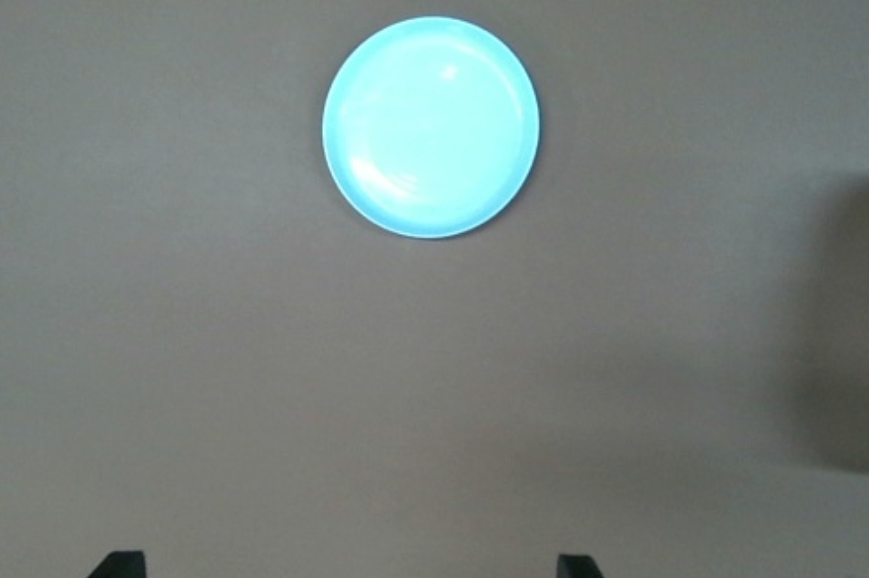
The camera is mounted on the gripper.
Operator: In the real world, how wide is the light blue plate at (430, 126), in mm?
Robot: Close to 185 millimeters.
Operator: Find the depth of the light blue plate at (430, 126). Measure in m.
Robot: About 0.60 meters from the camera.
